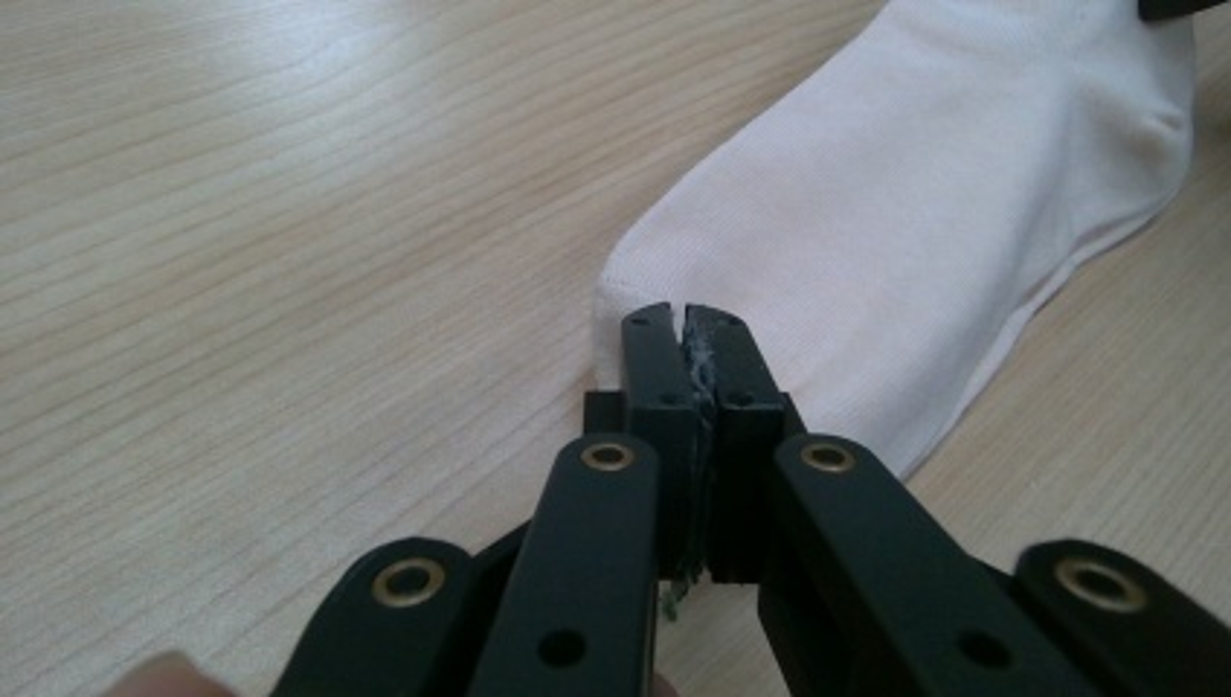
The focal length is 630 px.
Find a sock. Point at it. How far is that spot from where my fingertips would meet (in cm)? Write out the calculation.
Where the fingertips would meet: at (669, 390), depth ~ 11.4 cm
Sock: at (898, 210), depth ~ 13.9 cm
Forward = object depth - fingertip depth = 13.9 - 11.4 = 2.5 cm
Right of the fingertips ~ 5.3 cm
Down from the fingertips ~ -3.8 cm
Total distance = sqrt(forward**2 + right**2 + down**2) = sqrt(2.5**2 + 5.3**2 + (-3.8)**2) = 7.0 cm
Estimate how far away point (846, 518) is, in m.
0.06
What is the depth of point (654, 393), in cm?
8.4
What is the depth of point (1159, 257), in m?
0.18
